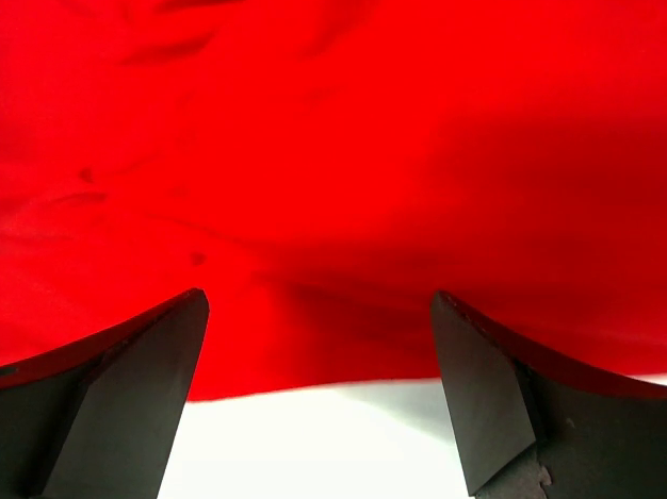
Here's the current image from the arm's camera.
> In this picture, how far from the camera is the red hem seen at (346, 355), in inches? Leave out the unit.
7.7
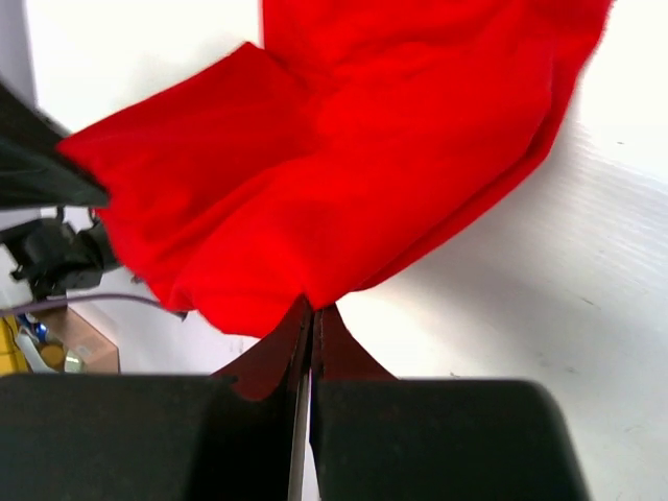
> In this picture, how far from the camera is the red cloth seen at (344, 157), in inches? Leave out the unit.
10.1
